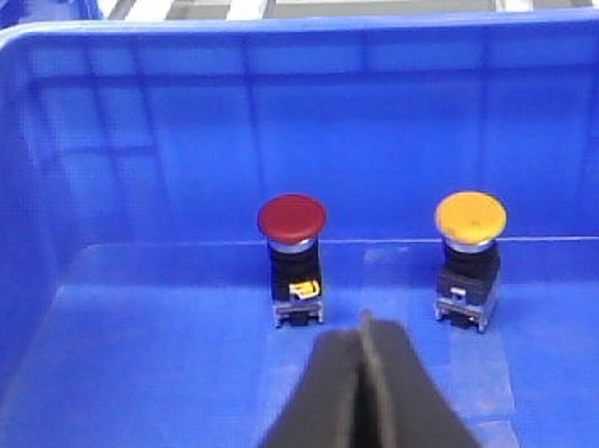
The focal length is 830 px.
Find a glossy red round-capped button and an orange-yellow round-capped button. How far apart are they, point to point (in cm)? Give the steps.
Glossy red round-capped button: at (291, 218), depth ≈ 46.6 cm
Orange-yellow round-capped button: at (472, 218), depth ≈ 45.2 cm
Difference across the image ≈ 9.9 cm
Depth difference = 46.6 - 45.2 = 1.4 cm
Straight-line distance = √(difference across the image² + depth difference²) = √(9.9² + 1.4²) = 10.0 cm
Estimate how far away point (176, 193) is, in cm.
54.1
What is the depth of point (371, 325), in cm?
11.1
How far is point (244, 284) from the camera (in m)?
0.536
